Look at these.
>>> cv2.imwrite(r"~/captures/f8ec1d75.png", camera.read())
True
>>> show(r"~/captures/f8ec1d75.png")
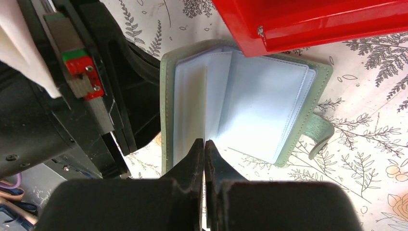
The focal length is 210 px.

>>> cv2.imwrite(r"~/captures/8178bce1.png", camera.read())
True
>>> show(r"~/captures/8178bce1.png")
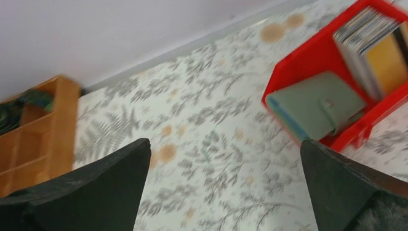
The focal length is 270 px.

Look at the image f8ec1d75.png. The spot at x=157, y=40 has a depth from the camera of 19cm.
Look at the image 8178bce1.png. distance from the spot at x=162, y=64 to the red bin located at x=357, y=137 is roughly 36cm
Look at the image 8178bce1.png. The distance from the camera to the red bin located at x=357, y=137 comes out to 26cm.
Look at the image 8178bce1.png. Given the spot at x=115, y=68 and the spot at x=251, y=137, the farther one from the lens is the spot at x=115, y=68.
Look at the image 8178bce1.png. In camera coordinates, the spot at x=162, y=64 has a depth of 51cm.
